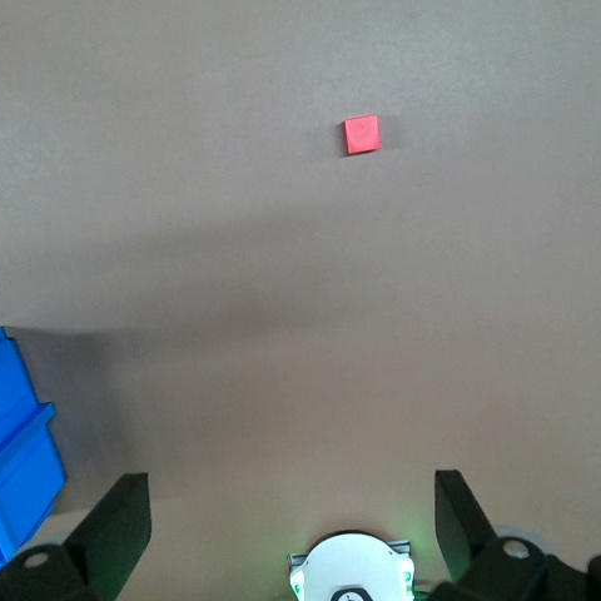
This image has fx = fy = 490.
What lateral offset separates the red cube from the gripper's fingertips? right 54 millimetres
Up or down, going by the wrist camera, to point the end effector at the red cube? up
